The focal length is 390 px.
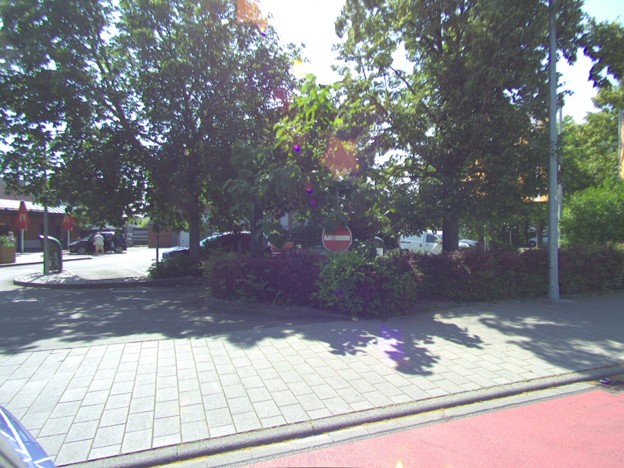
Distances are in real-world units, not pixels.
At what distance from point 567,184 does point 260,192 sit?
6.91 metres

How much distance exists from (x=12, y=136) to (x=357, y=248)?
11.9 metres

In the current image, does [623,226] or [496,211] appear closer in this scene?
[496,211]

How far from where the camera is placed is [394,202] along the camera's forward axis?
8571 millimetres

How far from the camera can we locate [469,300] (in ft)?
24.2

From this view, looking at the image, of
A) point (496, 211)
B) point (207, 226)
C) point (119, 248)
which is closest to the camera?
point (496, 211)

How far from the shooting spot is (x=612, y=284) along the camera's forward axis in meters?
8.62

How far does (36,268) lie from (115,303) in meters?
13.0

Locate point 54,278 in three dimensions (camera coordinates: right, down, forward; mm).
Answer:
(-8835, 1494, 13544)

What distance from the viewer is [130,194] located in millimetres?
12662

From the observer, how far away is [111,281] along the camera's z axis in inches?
520

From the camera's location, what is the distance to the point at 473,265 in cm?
720

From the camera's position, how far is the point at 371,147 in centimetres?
959

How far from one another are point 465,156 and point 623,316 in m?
4.86

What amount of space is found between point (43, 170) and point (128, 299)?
21.0 ft

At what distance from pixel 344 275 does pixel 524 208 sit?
4.64 metres

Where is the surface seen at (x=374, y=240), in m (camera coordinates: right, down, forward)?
(1.24, 0.13, 7.66)

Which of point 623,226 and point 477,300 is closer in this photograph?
point 477,300

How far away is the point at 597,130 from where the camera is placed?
16188mm

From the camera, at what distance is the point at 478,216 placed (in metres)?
10.2

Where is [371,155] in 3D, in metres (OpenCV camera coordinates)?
(1.25, -1.60, 8.08)

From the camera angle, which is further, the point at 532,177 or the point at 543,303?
the point at 532,177

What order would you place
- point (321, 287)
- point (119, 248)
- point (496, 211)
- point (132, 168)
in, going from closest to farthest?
1. point (321, 287)
2. point (496, 211)
3. point (132, 168)
4. point (119, 248)
